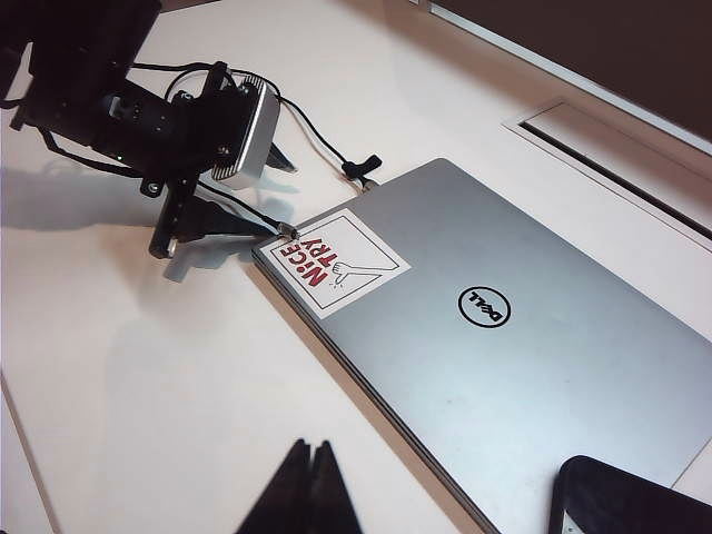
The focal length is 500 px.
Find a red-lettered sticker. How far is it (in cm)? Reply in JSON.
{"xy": [335, 257], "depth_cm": 42.0}
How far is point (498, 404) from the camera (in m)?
0.338
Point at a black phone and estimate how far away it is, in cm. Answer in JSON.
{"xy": [628, 501], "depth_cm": 28.8}
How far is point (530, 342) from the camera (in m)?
0.373
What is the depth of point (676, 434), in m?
0.330
